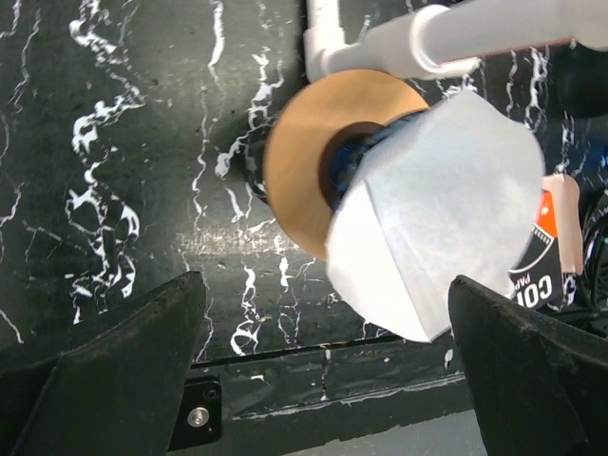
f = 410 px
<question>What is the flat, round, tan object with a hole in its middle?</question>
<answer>A ring</answer>
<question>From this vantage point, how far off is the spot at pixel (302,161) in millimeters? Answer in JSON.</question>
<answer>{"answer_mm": 237}</answer>
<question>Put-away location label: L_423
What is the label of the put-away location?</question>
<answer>The put-away location is labelled L_423.</answer>
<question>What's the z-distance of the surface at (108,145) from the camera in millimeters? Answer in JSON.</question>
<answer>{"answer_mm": 333}</answer>
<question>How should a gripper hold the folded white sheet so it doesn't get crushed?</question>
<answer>Gently, by an edge</answer>
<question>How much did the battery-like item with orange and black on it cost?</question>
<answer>I can't tell its price from a photo.</answer>
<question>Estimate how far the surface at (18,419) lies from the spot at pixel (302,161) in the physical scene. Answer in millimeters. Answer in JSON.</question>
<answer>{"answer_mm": 191}</answer>
